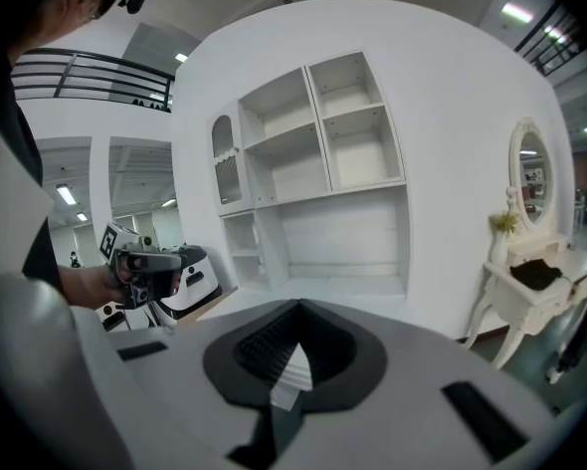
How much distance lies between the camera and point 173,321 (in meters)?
0.872

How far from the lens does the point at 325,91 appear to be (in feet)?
2.059

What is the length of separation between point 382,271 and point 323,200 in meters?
0.530

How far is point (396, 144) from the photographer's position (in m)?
0.423

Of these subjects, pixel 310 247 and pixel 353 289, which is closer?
pixel 353 289

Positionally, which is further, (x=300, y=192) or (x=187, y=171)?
(x=187, y=171)

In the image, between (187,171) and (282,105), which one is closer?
(282,105)

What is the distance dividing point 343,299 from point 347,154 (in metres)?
0.739

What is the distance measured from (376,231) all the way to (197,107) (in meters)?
1.923

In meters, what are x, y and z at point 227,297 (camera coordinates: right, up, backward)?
(-0.424, -0.402, -0.891)

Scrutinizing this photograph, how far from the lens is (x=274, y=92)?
0.620m

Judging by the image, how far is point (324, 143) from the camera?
530mm

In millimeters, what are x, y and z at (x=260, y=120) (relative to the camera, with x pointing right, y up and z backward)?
(-221, 731, -808)

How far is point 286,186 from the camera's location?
35.45 inches

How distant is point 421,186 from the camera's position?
0.445 m

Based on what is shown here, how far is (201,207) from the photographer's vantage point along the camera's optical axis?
4.318ft

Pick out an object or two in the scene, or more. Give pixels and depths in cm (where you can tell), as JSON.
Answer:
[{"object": "shelves", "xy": [324, 132], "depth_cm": 51.7}, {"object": "mirror table", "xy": [519, 292]}]

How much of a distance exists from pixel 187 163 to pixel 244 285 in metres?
1.353
